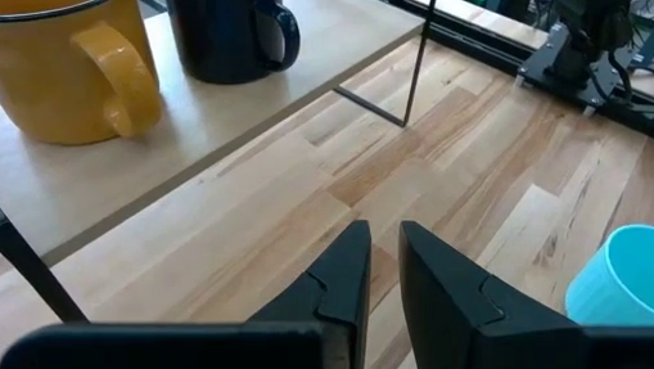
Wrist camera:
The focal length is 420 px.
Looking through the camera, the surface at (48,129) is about 27.7 cm away.
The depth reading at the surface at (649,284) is 34.5 cm.
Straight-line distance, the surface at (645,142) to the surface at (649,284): 30.0 cm.
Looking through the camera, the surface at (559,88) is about 59.3 cm away.
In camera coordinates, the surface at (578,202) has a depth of 47.0 cm.
